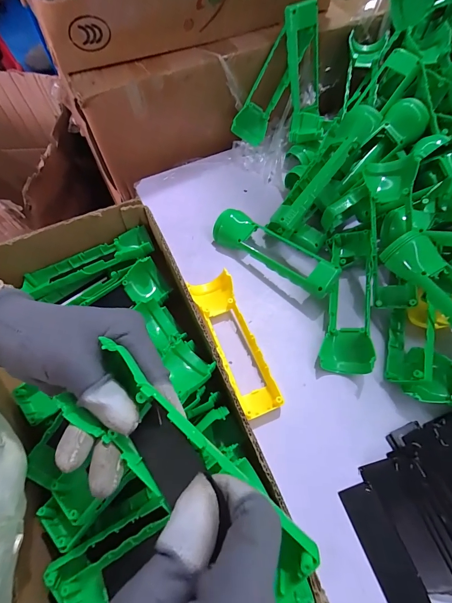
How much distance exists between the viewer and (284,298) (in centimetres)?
37.2

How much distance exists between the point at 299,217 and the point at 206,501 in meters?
0.310

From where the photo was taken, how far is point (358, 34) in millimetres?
436

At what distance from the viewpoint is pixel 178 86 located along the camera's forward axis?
1.378 ft

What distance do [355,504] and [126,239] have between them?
38.2 cm

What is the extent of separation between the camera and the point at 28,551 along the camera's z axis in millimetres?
249

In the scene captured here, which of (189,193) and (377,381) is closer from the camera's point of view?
(377,381)

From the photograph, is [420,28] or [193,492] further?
[420,28]

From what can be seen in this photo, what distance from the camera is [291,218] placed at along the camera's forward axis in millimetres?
362

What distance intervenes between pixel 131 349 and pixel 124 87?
1.254 feet

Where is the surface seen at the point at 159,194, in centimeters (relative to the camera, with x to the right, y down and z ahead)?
(-10.1, -16.2, 47.1)

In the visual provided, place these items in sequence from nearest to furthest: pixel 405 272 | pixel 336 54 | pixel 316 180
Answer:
pixel 405 272, pixel 316 180, pixel 336 54

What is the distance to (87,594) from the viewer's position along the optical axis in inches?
9.36

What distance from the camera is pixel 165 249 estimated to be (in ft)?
1.174

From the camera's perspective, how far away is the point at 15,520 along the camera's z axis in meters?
0.210

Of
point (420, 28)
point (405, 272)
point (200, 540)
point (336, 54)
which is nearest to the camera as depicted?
point (200, 540)

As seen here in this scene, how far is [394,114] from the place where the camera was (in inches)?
14.64

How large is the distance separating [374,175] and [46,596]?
0.494 m

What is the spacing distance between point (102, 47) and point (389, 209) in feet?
1.328

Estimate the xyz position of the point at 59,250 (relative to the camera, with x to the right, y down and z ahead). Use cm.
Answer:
(-20.9, -6.4, 39.0)

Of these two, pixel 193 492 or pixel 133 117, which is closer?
pixel 193 492

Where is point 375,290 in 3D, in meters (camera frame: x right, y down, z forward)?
(0.165, -0.012, 0.342)

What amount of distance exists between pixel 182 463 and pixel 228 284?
0.735 ft
